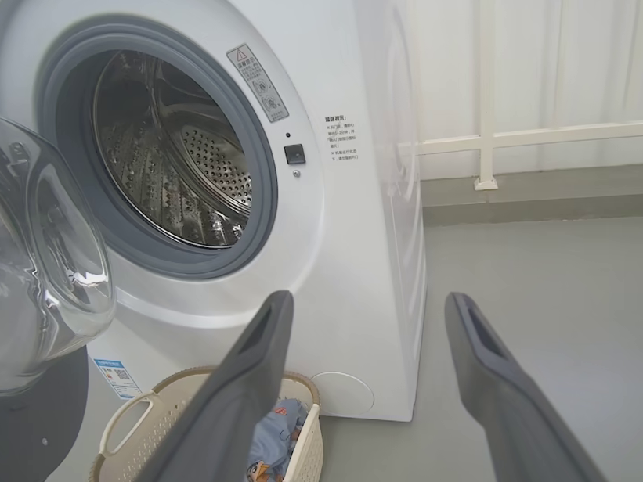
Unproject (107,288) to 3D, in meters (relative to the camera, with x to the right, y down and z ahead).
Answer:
(-0.221, 0.050, 0.415)

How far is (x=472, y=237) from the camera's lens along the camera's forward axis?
1.14 meters

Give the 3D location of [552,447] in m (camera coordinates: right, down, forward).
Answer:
(0.038, 0.034, 0.057)

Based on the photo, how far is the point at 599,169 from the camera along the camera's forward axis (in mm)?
1215

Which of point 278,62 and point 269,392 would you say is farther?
point 278,62

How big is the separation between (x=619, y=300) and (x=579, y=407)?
33.1cm

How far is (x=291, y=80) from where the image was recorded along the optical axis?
1.307 feet

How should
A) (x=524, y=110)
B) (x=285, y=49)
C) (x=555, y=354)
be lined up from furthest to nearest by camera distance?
(x=524, y=110) → (x=555, y=354) → (x=285, y=49)

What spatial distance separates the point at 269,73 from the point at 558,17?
1.04 metres

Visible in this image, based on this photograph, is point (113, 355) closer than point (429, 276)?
Yes

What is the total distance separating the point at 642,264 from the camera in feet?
2.79

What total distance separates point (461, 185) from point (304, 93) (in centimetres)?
103.9

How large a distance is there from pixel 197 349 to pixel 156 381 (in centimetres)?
15.5

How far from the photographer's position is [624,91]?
1046 millimetres

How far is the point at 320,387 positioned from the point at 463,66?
1.04m

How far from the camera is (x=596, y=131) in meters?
1.11

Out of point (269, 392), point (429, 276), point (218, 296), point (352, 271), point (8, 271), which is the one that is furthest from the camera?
point (429, 276)

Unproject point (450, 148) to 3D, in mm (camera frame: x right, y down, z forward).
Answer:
(416, -302, 1247)

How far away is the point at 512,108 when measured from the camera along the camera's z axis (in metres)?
1.18

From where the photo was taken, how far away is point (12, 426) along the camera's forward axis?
0.33 meters

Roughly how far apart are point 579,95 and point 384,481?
1176mm

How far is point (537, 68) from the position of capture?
110.9 centimetres

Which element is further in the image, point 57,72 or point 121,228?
point 121,228
